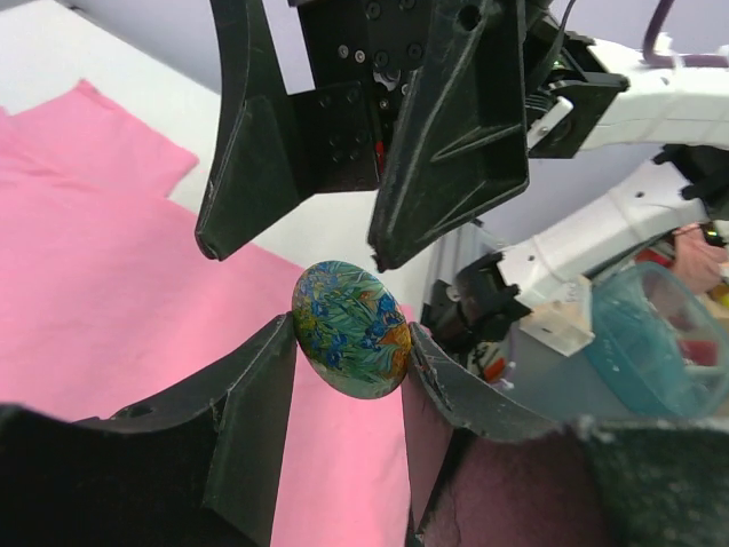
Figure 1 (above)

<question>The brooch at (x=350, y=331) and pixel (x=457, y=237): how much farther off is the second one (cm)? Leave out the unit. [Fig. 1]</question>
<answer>66.4</answer>
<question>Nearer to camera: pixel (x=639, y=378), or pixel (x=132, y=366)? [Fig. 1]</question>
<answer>pixel (x=132, y=366)</answer>
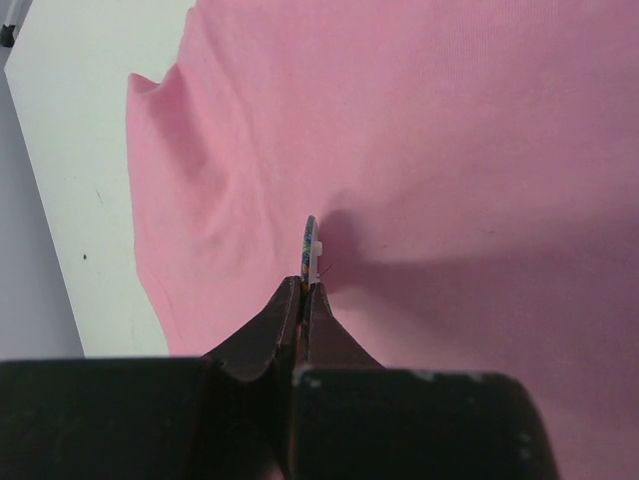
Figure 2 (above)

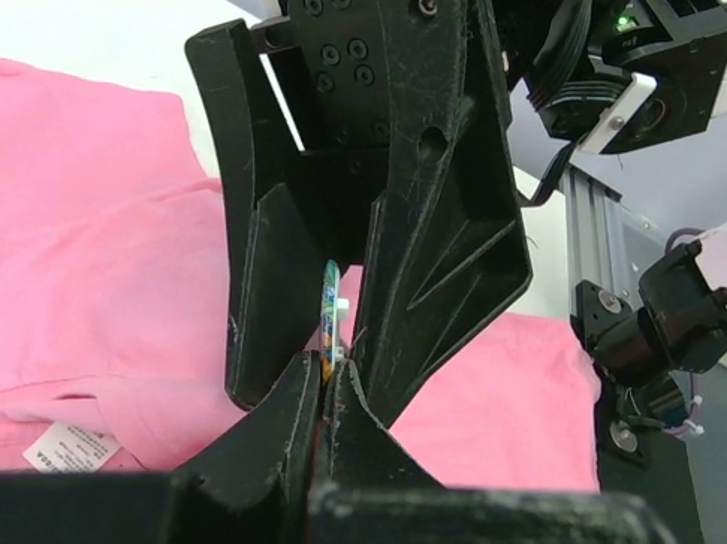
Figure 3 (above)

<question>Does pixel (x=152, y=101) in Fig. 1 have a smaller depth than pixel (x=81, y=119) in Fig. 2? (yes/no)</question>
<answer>No.</answer>
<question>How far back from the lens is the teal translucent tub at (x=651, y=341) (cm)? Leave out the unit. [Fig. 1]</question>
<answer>85.8</answer>
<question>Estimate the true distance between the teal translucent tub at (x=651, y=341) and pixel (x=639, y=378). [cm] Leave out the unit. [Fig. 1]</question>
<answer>21.5</answer>
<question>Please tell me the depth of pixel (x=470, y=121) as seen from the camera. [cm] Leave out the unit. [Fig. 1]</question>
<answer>16.5</answer>
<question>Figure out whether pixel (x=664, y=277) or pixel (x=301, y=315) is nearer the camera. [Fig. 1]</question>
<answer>pixel (x=301, y=315)</answer>
